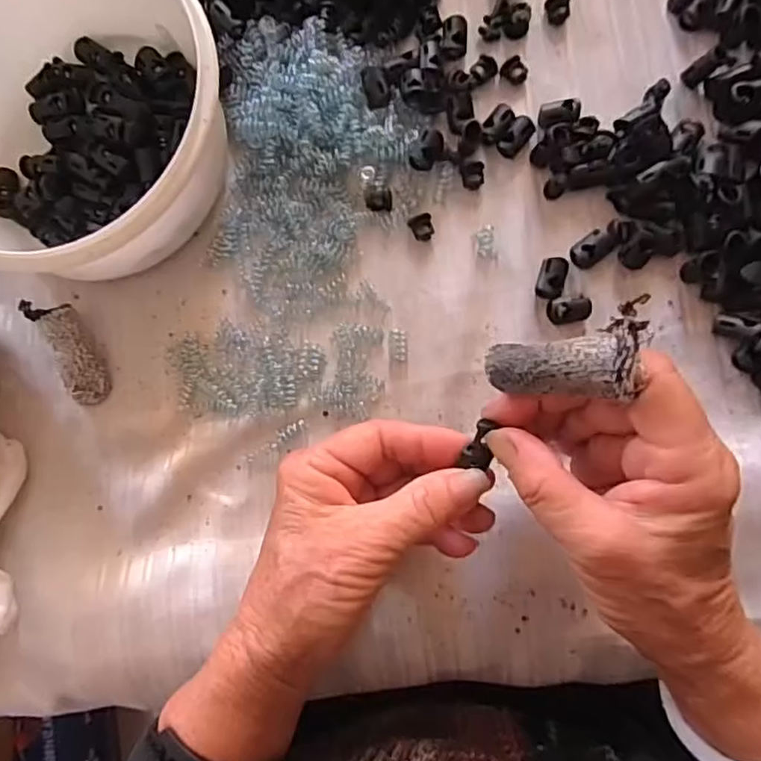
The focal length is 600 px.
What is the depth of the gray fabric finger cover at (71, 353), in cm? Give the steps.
Edge pixels: (29, 301), (92, 406)
True span ~ 6.6 cm
Span in the image = sqrt((92 - 29)**2 + (406 - 301)**2) = 122 px
Distance = focal length * true span / span in the image = 600 * 6.6 / 122 = 32.5 cm
